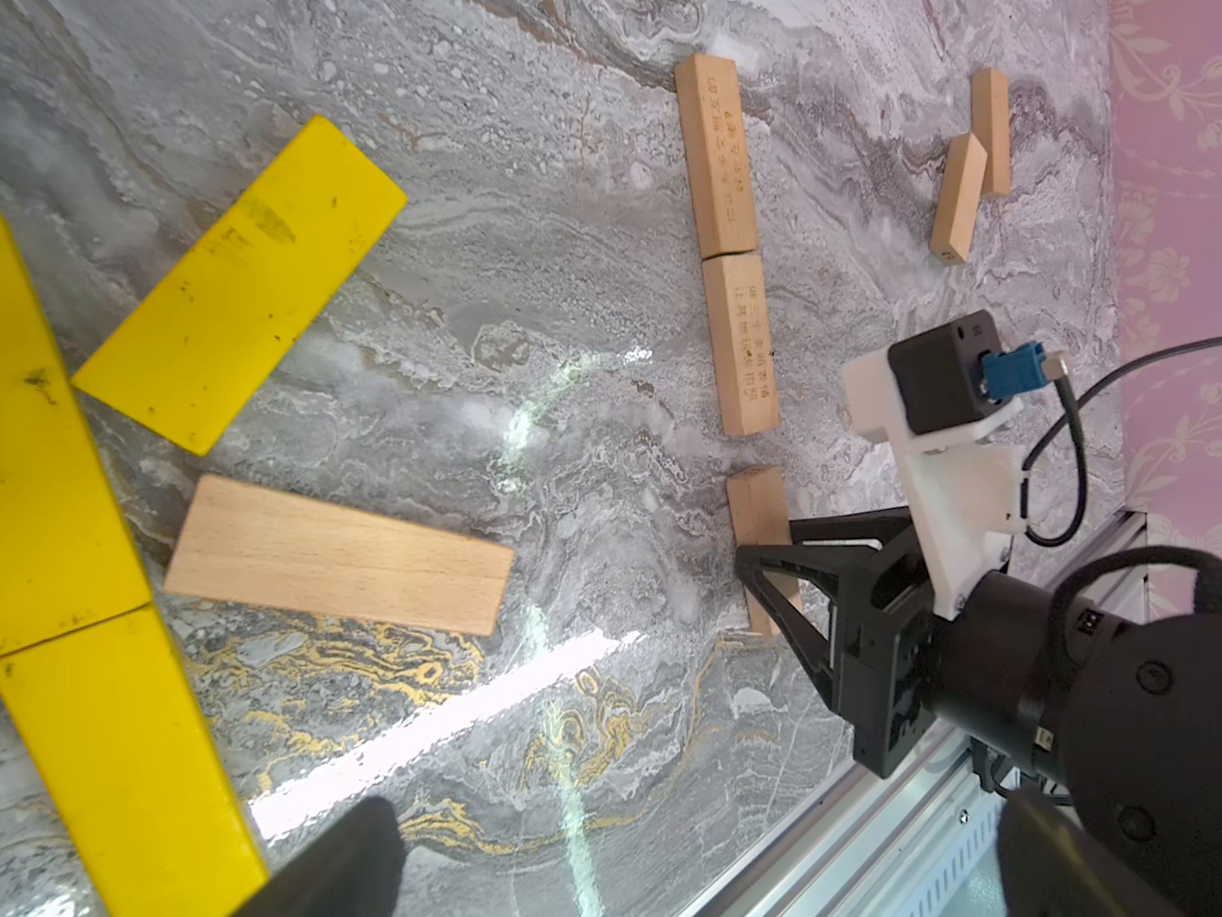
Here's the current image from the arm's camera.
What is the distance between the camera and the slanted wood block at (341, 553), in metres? 0.180 m
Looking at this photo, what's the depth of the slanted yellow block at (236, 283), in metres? 0.162 m
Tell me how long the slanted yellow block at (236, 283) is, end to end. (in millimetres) 89 mm
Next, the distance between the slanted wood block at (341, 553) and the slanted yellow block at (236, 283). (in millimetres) 73 mm
